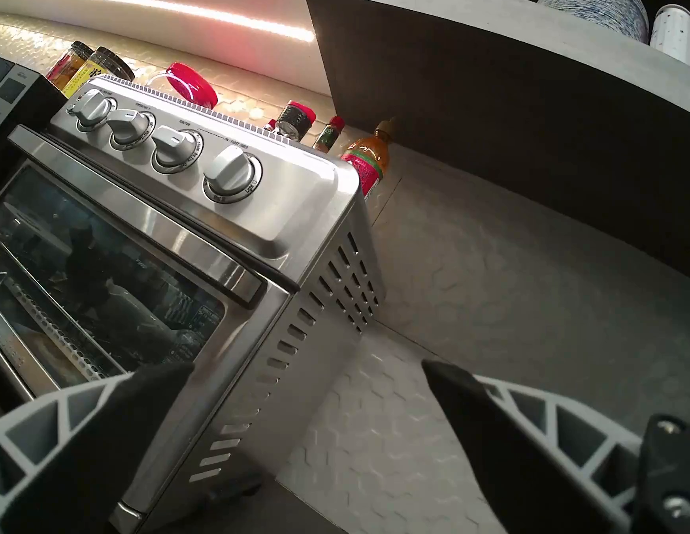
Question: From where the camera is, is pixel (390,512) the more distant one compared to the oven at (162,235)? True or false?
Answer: True.

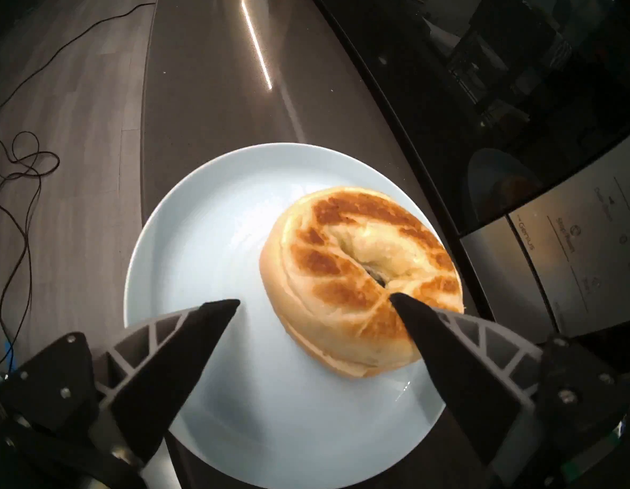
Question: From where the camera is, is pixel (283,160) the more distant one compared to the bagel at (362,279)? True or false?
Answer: True.

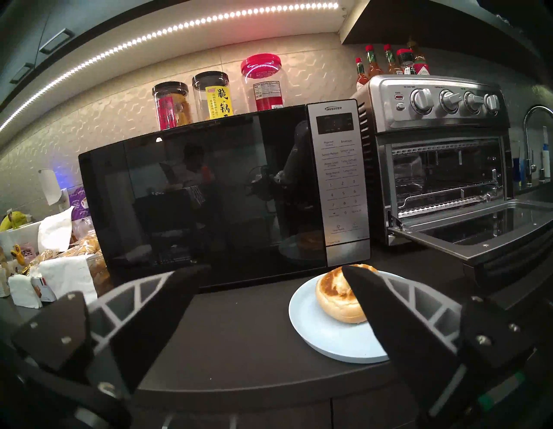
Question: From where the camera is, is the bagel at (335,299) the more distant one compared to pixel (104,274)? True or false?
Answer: False.

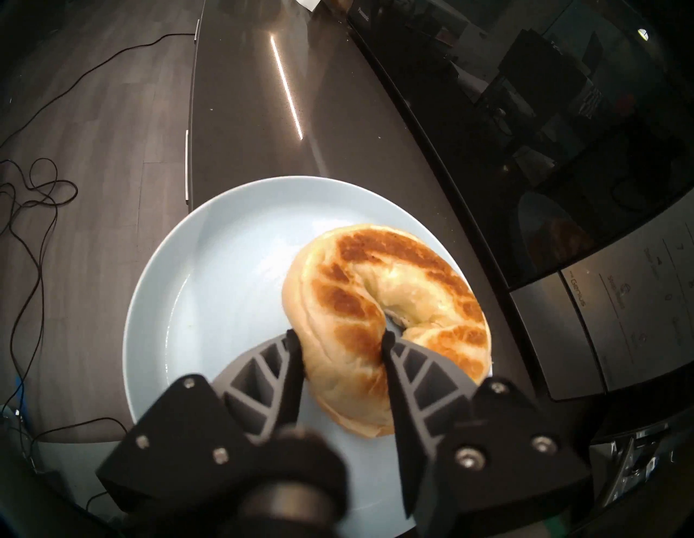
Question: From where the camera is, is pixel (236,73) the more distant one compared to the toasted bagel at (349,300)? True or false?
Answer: True.

